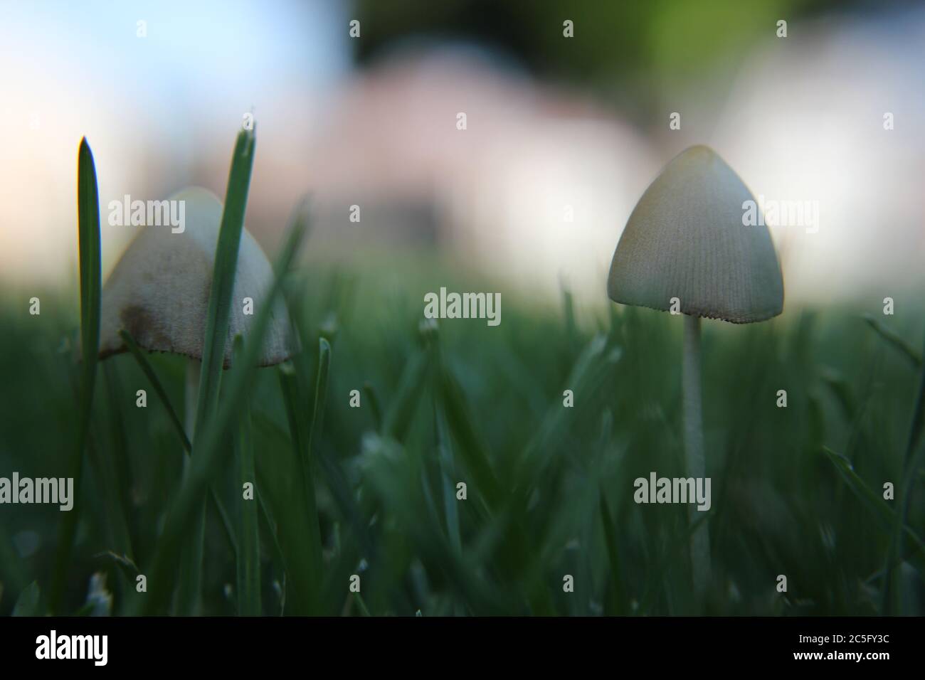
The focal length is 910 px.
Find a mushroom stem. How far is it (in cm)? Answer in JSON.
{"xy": [694, 445], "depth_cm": 11.8}
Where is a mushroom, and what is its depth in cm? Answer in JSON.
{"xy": [696, 274], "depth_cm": 11.5}
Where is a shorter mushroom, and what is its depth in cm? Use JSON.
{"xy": [183, 292], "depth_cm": 11.7}
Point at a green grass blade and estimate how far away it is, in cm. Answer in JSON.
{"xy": [218, 341], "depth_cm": 10.7}
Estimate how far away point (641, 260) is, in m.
0.117
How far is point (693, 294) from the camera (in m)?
0.114
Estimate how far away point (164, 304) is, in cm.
11.7
